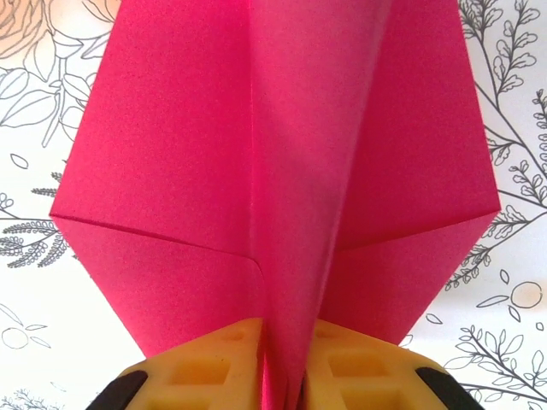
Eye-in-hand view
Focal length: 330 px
> Are the camera and point 506,314 separated by more than 20 centimetres? Reply YES or NO.
NO
> Report the depth value at point 383,102. (in cm) Tell me briefly.
About 8.3 centimetres from the camera.
> Could you tell me how far apart point 383,102 and point 506,314 really are, in cm? Tell me briefly.
Around 7.5 centimetres.
> What distance is point 235,329 from the camera at, in cm? Tell me briefly.
Approximately 8.0 centimetres.
> What's the distance from my viewpoint to point 36,70, in cm? Tell me briefly.
8.8 centimetres or so.
